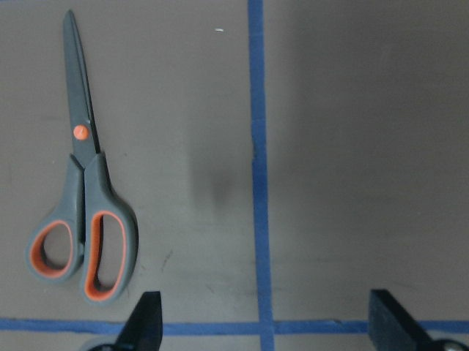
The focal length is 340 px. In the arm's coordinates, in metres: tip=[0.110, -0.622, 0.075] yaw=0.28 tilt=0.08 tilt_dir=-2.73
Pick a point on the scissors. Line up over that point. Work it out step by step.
Scissors: pixel (89, 199)
Where the gripper would land: (263, 244)
Gap right in the image ≈ -0.124 m
Gap up in the image ≈ 0.033 m
Image right, in the arm's axes = (cos(yaw), sin(yaw)) = (cos(0.28), sin(0.28)) = (0.961, 0.276)
Image up, in the arm's axes = (-sin(yaw), cos(yaw)) = (-0.276, 0.961)
Move = gap right × image right + gap up × image up = -0.124 × (0.961, 0.276) + 0.033 × (-0.276, 0.961) = (-0.128, -0.003) m
Target = tip + move = (0.110, -0.622) + (-0.128, -0.003) = (-0.018, -0.625) m
Length of the move = √((-0.128)² + (-0.003)²) = 0.128 m
Lined up before the move (within 0.02 m)? 0.128 ≥ 0.02, so no
